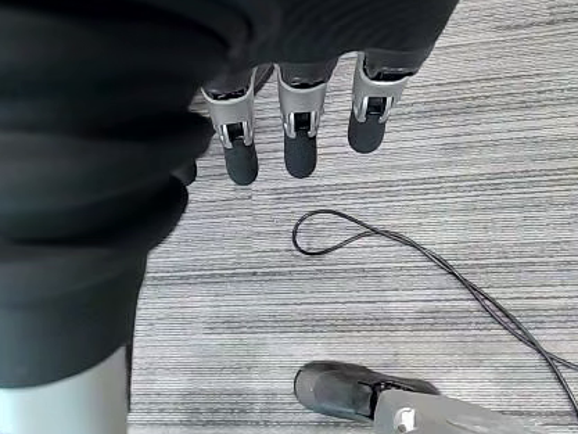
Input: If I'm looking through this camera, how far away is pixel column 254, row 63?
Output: About 99 mm.
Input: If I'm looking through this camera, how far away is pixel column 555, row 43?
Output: About 648 mm.
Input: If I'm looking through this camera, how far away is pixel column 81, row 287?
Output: About 48 mm.
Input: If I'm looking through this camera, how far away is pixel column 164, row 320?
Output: About 637 mm.
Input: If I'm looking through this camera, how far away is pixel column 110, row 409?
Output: About 62 mm.
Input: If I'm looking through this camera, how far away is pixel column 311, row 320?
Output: About 618 mm.
